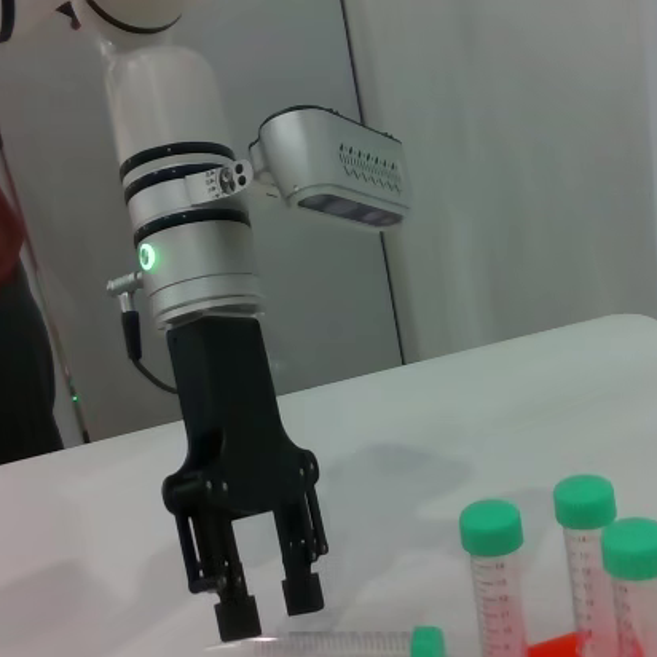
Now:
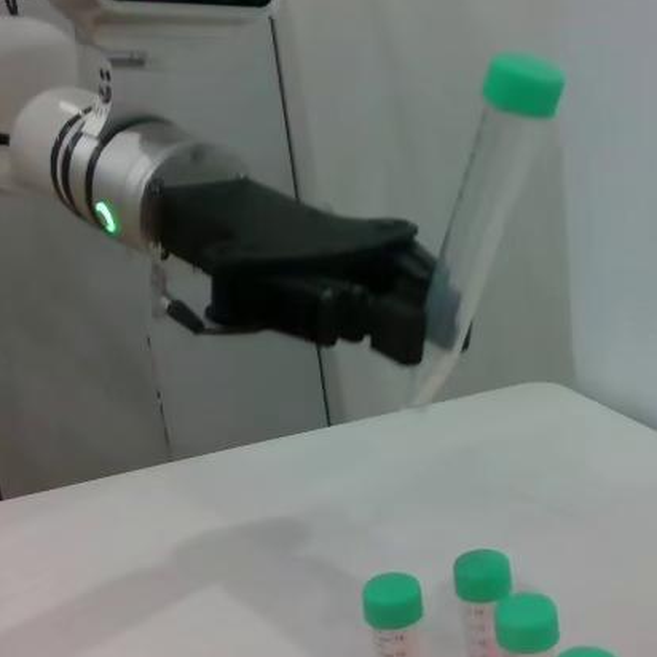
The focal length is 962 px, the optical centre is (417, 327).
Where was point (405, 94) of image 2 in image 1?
[473, 22]
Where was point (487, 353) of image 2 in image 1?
[565, 286]
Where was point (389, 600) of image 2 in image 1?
[488, 527]
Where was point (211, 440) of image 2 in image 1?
[290, 384]
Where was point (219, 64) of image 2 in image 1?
[281, 3]
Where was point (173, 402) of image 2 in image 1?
hidden
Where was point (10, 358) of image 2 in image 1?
[93, 308]
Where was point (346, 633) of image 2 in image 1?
[439, 565]
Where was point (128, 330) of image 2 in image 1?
hidden
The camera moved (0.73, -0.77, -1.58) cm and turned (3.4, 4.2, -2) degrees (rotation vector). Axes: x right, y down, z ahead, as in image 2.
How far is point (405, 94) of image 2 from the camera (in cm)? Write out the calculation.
Same point in image 1: (473, 22)
Lens distortion: small
With the camera's turn undone = (473, 22) rotated by (-3.4, -4.2, 2) degrees = (411, 85)
Disparity in y = 85 - 94 = -9 px, too small to triangulate
Depth by eye ≈ 144.0 cm
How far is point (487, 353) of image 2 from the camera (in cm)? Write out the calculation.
Same point in image 1: (565, 286)
Lens distortion: small
With the camera's turn undone = (565, 286) rotated by (-3.4, -4.2, 2) degrees = (494, 347)
Disparity in x = 494 - 487 = 7 px, too small to triangulate
Depth by eye ≈ 132.5 cm
